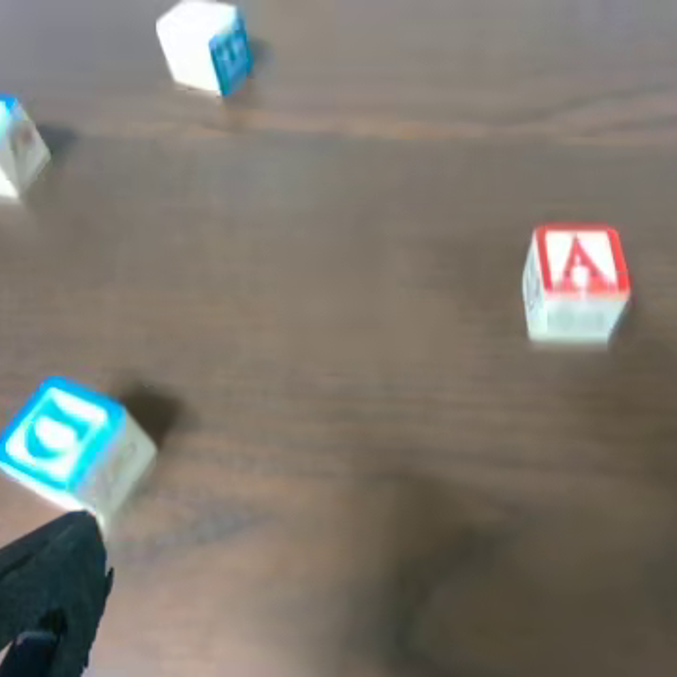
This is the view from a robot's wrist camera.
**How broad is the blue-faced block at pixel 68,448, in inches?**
1.6

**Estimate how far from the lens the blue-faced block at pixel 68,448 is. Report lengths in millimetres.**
176

